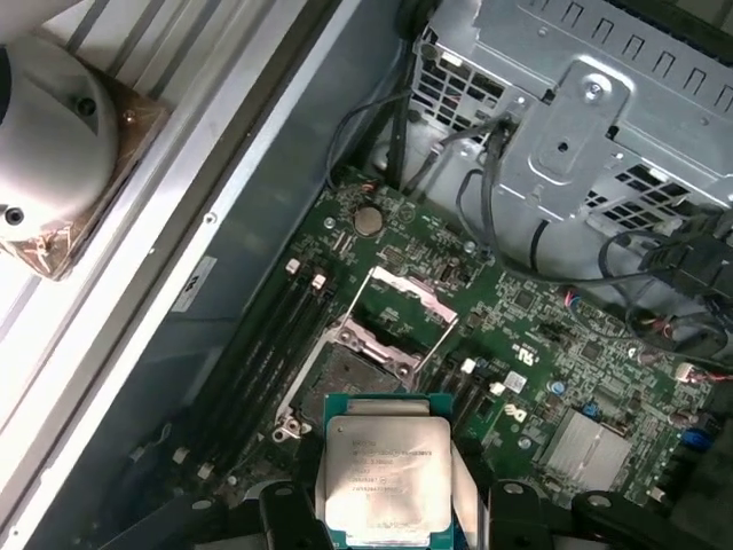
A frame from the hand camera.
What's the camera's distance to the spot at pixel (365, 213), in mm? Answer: around 319 mm
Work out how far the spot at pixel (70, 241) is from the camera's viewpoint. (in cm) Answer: around 34.3 cm
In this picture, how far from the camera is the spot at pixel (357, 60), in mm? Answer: around 251 mm
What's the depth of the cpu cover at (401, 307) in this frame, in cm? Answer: around 32.0 cm
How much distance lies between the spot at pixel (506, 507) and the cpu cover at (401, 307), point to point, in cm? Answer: around 22.0 cm
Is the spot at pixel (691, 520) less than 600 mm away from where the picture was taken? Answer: yes
